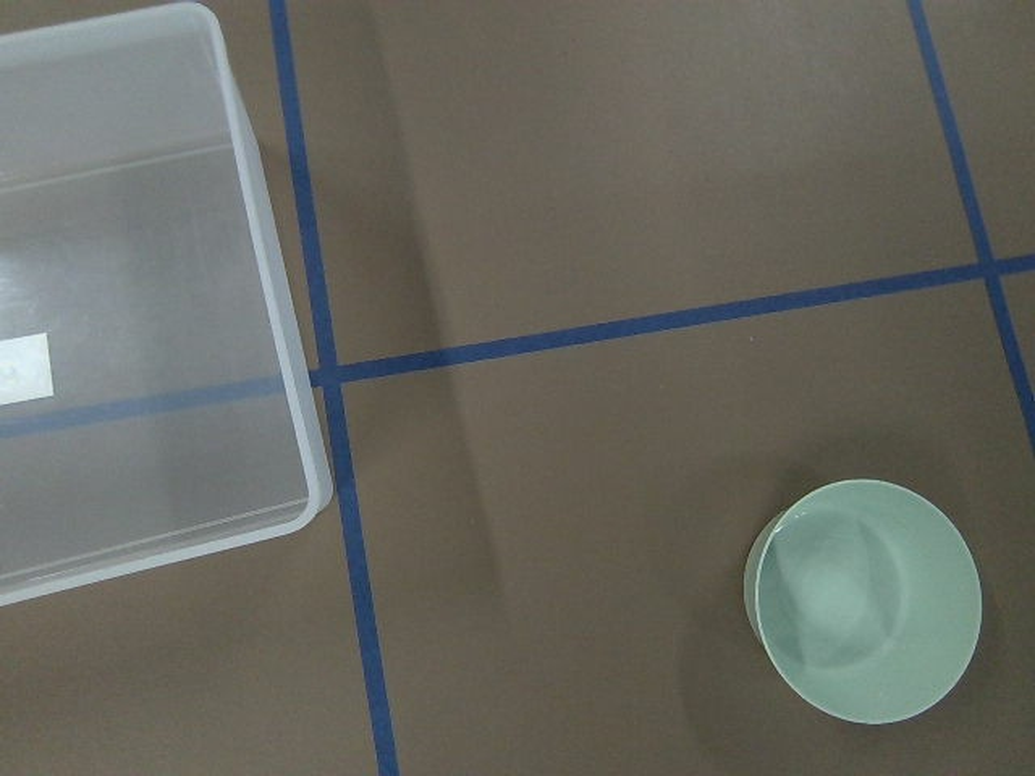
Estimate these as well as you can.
[INFO] the mint-green bowl measured width (meters): 0.120
